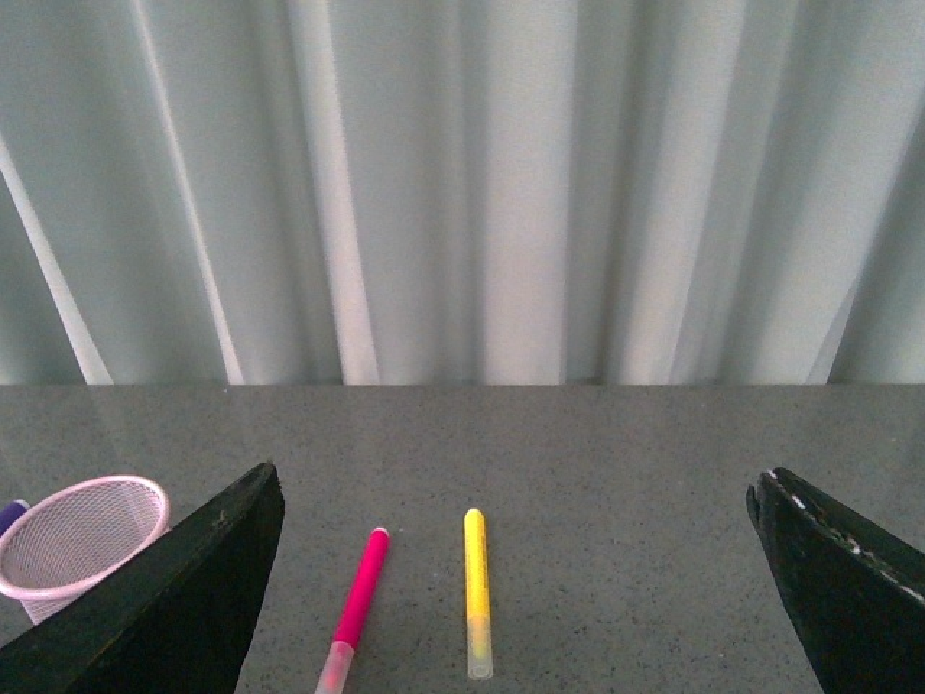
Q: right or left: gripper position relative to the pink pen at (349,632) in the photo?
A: Right.
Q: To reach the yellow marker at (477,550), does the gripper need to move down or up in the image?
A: Down.
